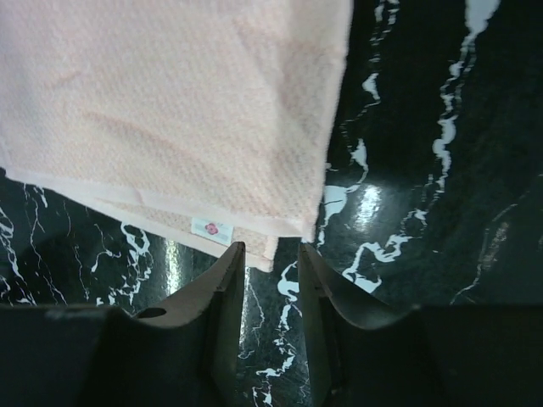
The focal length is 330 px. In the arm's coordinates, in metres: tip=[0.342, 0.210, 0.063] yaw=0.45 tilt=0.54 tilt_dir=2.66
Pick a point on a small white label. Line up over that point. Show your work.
Small white label: at (217, 232)
Where the gripper would land: (300, 205)
Error right in the image ≈ -0.058 m
Error up in the image ≈ -0.030 m
Image right, in the arm's axes = (cos(yaw), sin(yaw)) = (cos(0.45), sin(0.45)) = (0.900, 0.435)
Image up, in the arm's axes = (-sin(yaw), cos(yaw)) = (-0.435, 0.900)
Move = error right × image right + error up × image up = -0.058 × (0.900, 0.435) + (-0.030) × (-0.435, 0.900) = (-0.039, -0.052) m
Target = tip + move = (0.342, 0.210) + (-0.039, -0.052) = (0.303, 0.158) m
Distance to move = √((-0.039)² + (-0.052)²) = 0.065 m
Lined up already (within 0.02 m)? 0.065 ≥ 0.02, so no
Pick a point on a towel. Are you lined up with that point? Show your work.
Towel: at (178, 116)
Where the gripper would land: (300, 205)
Error right in the image ≈ -0.074 m
Error up in the image ≈ 0.046 m
Image right, in the arm's axes = (cos(yaw), sin(yaw)) = (cos(0.45), sin(0.45)) = (0.900, 0.435)
Image up, in the arm's axes = (-sin(yaw), cos(yaw)) = (-0.435, 0.900)
Move = error right × image right + error up × image up = -0.074 × (0.900, 0.435) + 0.046 × (-0.435, 0.900) = (-0.087, 0.009) m
Target = tip + move = (0.342, 0.210) + (-0.087, 0.009) = (0.255, 0.219) m
Distance to move = √((-0.087)² + 0.009²) = 0.087 m
Lined up (within 0.02 m)? 0.087 ≥ 0.02, so no
